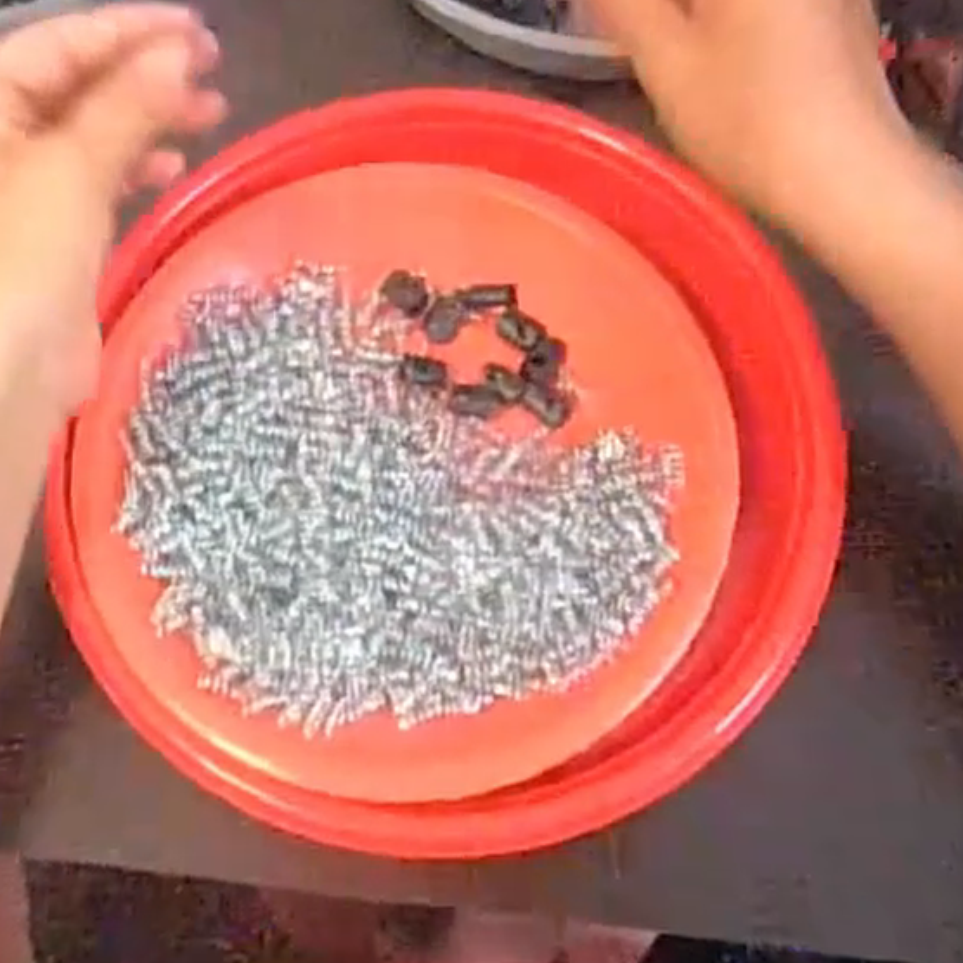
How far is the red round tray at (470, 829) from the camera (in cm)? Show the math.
Opposite edges: (47, 474), (847, 474)
True size ≈ 25.2 cm
Apparent size = 847 - 47 = 800 px
Focal length ≈ 1180 px
Distance = focal length · true size / apparent size = 1180 · 25.2 / 800 = 37.2 cm
